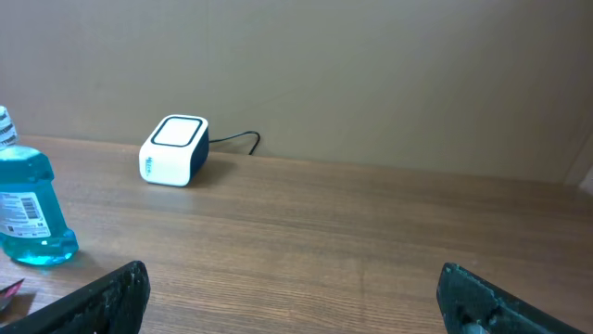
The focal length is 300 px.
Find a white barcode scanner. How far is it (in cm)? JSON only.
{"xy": [173, 149], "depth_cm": 49.5}
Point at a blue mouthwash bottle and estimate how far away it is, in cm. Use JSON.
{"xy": [38, 239], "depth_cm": 32.0}
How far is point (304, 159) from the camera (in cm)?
65.6
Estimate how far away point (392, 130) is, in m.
0.617
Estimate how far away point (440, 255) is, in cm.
40.0
